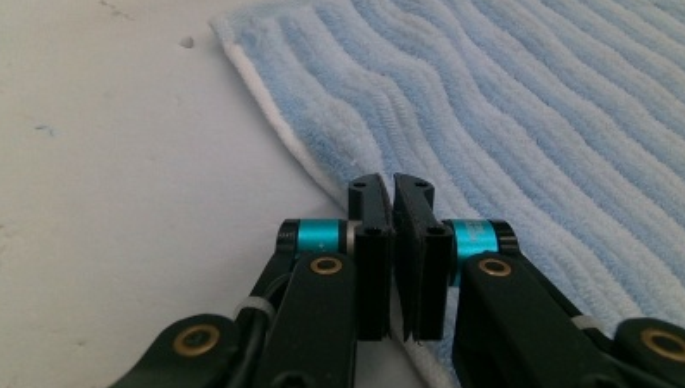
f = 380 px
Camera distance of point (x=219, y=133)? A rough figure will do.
0.13 m.
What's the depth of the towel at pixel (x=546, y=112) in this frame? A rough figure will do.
0.15 m.
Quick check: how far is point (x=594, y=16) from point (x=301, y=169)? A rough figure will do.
0.17 m.
